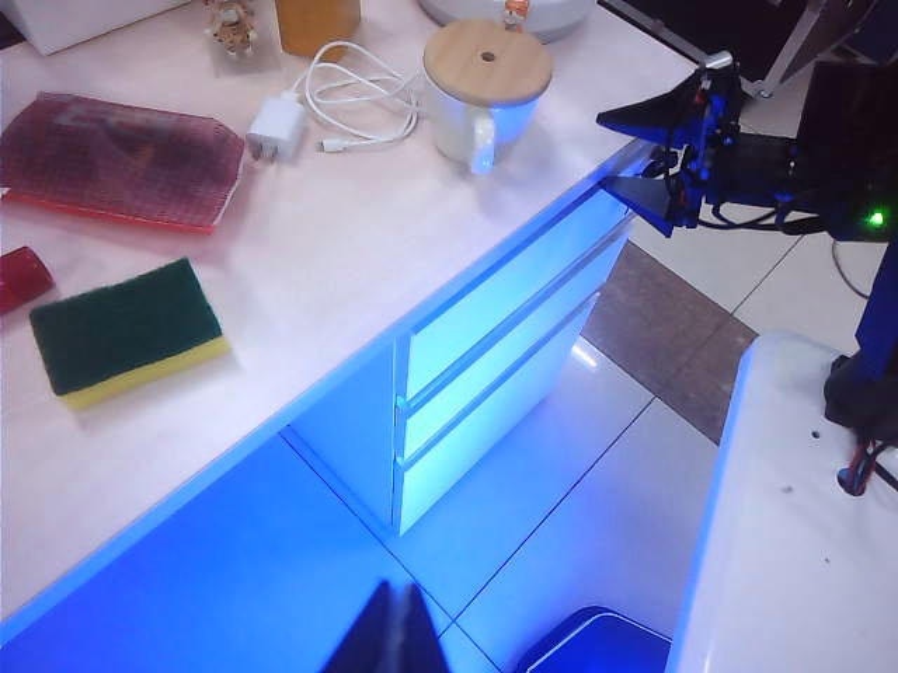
Measured from the camera, the closer of the sponge and the white mug is the sponge.
In reality, the sponge is 7 centimeters wide.
In camera coordinates, the top drawer has a depth of 67 centimeters.
The sponge located at [126, 331] lies at a distance from the top drawer located at [512, 302] of about 37 centimeters.
